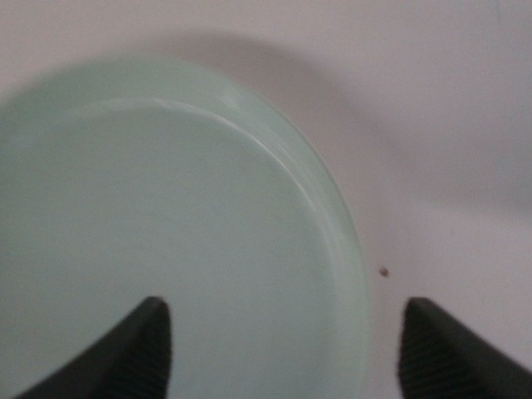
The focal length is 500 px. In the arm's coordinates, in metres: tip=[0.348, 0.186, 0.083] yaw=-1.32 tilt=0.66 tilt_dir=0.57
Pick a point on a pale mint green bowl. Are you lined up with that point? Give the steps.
Pale mint green bowl: at (136, 186)
Where the gripper would land if lowered vertically: (317, 338)
Offset right in the picture ≈ -0.070 m
Offset up in the picture ≈ 0.059 m
Picture right, in the arm's axes = (cos(yaw), sin(yaw)) = (cos(-1.32), sin(-1.32)) = (0.248, -0.969)
Picture up, in the arm's axes = (-sin(yaw), cos(yaw)) = (0.969, 0.248)
Move = offset right * picture right + offset up * picture up = -0.070 * (0.248, -0.969) + 0.059 * (0.969, 0.248) = (0.040, 0.082) m
Goal = tip + move = (0.348, 0.186) + (0.040, 0.082) = (0.388, 0.268) m
Length of the move = sqrt(0.040^2 + 0.082^2) = 0.091 m
Lined up (within 0.02 m)? 0.091 >= 0.02, so no
